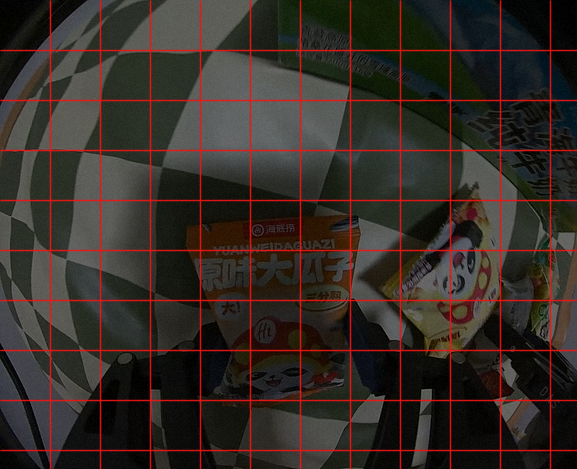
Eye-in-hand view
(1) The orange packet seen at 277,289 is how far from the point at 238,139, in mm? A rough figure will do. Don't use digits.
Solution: seventy-five millimetres
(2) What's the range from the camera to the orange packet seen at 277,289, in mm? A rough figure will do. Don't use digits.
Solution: ninety-one millimetres
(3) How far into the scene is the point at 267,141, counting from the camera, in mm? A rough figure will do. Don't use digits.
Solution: one hundred one millimetres
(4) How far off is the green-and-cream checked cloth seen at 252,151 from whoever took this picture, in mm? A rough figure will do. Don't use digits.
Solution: one hundred two millimetres
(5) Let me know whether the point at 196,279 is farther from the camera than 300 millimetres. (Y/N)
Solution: N
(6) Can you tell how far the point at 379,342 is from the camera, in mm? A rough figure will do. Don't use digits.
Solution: eighty-five millimetres
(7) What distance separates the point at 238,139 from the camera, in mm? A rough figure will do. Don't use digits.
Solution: one hundred one millimetres
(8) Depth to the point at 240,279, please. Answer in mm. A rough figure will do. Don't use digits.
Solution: eighty-nine millimetres
